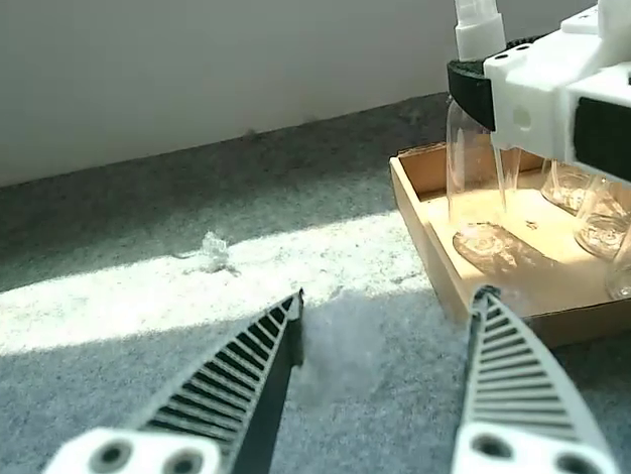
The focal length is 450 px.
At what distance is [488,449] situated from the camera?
0.07 m

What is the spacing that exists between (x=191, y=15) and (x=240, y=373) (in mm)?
361

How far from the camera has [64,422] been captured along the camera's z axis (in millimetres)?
269

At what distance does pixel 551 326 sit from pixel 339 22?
0.989 ft

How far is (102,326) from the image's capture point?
0.32 meters

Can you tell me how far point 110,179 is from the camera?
17.47 inches

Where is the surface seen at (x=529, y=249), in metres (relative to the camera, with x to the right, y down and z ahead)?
(0.141, 0.008, 0.302)

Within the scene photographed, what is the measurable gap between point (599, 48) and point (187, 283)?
0.28m

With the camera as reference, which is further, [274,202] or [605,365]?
[274,202]

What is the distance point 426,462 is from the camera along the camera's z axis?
222 millimetres

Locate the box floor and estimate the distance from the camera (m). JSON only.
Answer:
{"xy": [517, 289], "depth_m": 0.281}

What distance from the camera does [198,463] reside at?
0.07 meters

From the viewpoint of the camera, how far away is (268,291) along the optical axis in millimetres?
313

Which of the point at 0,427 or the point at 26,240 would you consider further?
the point at 26,240

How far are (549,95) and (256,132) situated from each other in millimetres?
346

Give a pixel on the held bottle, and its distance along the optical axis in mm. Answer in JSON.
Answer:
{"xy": [474, 148], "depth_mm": 250}

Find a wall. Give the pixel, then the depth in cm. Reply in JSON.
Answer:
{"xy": [196, 68], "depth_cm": 40.9}

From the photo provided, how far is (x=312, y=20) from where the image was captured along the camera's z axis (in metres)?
0.39

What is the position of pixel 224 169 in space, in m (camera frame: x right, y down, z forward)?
(-0.085, -0.063, 0.425)

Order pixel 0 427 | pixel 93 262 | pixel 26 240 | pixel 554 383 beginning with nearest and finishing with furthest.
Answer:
pixel 554 383 < pixel 0 427 < pixel 93 262 < pixel 26 240
